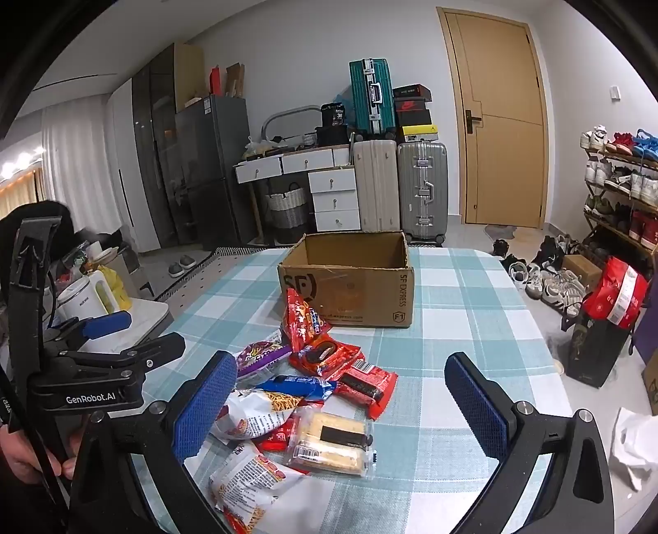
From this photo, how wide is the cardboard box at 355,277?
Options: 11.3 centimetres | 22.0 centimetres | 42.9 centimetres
22.0 centimetres
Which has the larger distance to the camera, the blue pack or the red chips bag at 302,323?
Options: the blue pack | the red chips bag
the red chips bag
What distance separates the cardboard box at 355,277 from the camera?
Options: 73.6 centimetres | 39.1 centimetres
39.1 centimetres
